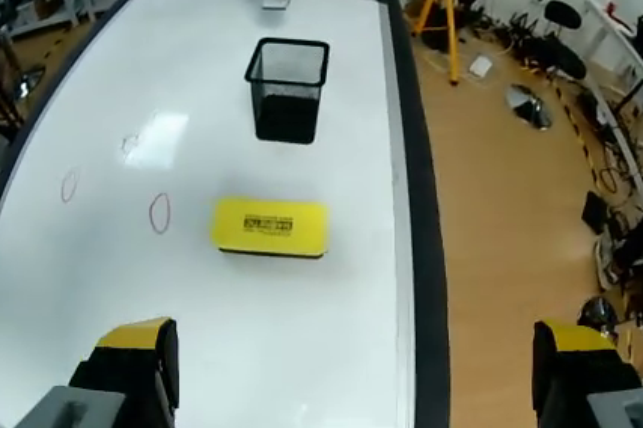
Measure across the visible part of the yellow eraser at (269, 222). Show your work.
True span ≈ 5.1 cm
Edge pixels: (268, 253), (271, 200)
Apparent span = √((271 - 268)² + (253 - 200)²) = 53 px
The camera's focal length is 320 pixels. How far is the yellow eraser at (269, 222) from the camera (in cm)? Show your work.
Distance from the camera = focal length · true span / apparent span = 320 · 5.1 / 53 = 30.8 cm
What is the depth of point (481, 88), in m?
1.75
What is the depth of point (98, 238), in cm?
26.5
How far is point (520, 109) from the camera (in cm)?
171.2
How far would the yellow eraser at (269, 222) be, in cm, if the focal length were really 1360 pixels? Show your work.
Distance from the camera = focal length · true span / apparent span = 1360 · 5.1 / 53 = 130.9 cm
